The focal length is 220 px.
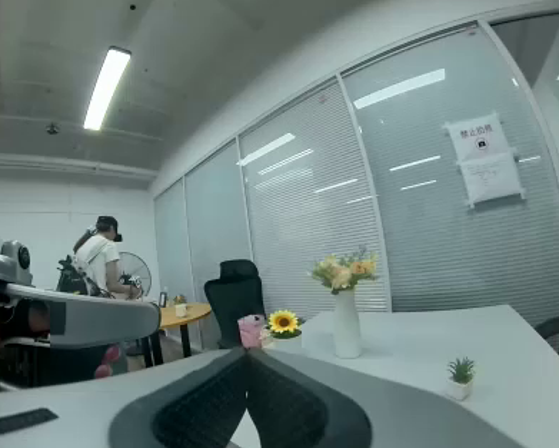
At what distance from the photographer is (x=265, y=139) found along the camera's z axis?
1.818 metres

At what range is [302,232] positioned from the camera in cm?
158.0

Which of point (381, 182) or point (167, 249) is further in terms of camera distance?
point (167, 249)

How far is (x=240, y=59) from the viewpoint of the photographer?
204.4cm

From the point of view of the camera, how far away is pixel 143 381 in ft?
0.189

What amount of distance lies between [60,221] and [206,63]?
8.845 ft

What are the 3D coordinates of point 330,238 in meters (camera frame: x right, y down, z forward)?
(0.350, 0.095, 1.455)

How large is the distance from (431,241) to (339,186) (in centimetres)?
65.7

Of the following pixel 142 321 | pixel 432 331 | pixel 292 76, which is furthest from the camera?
pixel 292 76

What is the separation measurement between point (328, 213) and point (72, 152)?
3290mm

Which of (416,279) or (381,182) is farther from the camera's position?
(381,182)

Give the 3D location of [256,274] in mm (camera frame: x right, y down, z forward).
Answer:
(-176, 392, 1651)

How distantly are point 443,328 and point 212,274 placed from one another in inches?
77.75

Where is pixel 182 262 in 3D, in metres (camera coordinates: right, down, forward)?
(-1.195, 0.471, 2.463)

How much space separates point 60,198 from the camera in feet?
6.602

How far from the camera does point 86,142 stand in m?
2.267

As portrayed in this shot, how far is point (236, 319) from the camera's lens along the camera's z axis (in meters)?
1.457

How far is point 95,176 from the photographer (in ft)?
7.996

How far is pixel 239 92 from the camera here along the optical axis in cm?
203.3

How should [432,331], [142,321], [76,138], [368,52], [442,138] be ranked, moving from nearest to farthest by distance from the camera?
[142,321] < [432,331] < [442,138] < [368,52] < [76,138]

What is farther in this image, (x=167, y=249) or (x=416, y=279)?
(x=167, y=249)

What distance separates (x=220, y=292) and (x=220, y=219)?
0.838 meters

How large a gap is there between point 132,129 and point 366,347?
377.6 centimetres
